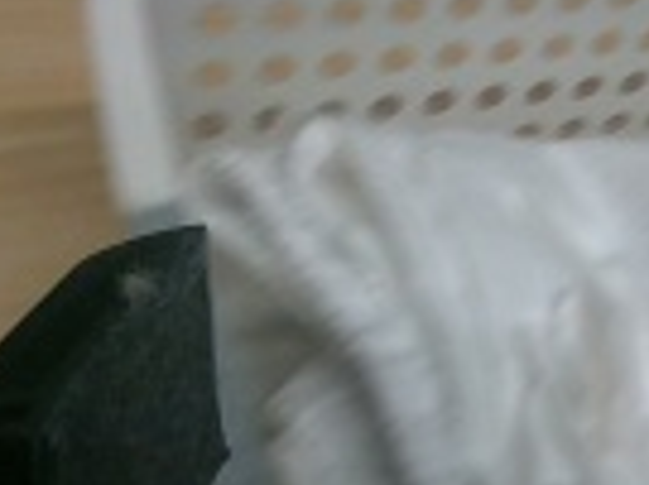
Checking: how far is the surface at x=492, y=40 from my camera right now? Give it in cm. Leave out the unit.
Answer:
26.2
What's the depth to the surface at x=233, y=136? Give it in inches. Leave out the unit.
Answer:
10.2
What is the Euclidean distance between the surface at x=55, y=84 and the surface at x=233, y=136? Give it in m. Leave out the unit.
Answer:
0.078
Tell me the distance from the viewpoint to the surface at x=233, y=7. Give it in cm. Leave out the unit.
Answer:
23.3
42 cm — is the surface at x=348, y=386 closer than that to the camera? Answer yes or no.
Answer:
yes
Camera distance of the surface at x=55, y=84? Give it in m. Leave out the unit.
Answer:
0.312
